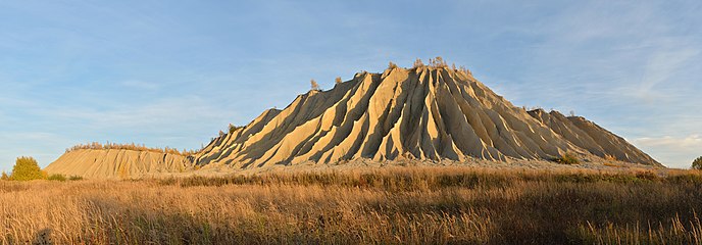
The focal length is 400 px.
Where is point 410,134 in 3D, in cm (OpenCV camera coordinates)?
(586, 115, 3903)

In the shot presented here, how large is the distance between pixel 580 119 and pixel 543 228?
46661 millimetres

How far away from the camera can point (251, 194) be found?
41.4 ft

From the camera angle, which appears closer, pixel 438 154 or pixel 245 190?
pixel 245 190

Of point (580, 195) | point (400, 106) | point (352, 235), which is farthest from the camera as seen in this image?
point (400, 106)

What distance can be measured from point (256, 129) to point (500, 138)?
3046 cm

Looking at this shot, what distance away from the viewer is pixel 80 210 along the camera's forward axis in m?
9.54

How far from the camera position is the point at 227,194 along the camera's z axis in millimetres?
12836

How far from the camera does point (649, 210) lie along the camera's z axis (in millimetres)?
8617

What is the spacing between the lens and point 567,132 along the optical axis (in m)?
41.8

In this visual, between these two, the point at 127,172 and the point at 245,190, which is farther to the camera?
the point at 127,172

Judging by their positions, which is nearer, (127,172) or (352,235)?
(352,235)

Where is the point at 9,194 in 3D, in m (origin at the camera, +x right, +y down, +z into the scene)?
(-13.08, 2.76, 15.25)

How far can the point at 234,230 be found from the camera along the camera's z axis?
687 centimetres

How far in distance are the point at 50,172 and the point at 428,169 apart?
162 feet

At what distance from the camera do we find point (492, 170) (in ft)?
66.3

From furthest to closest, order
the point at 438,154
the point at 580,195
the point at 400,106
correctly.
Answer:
the point at 400,106 → the point at 438,154 → the point at 580,195

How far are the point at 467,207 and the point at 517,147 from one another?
2754 cm

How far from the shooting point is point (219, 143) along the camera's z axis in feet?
175

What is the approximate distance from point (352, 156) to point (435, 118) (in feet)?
32.8

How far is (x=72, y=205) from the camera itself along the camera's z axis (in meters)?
10.5

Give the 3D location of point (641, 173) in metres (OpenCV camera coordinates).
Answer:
(15.45, 2.69, 21.17)

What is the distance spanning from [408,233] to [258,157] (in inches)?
1406
